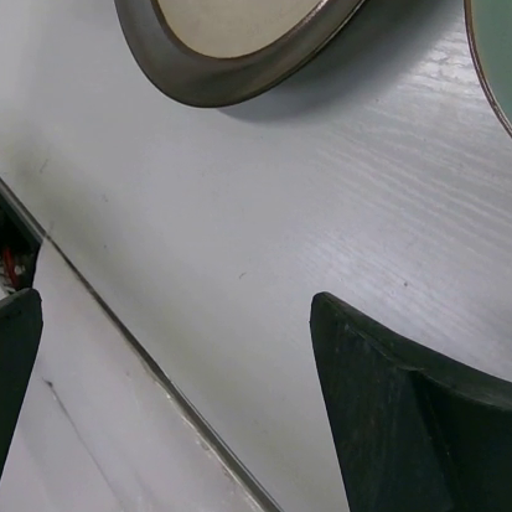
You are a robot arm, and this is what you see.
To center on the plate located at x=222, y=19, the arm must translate right.
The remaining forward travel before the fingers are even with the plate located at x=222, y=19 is 18.7 cm.
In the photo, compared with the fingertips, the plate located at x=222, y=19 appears higher.
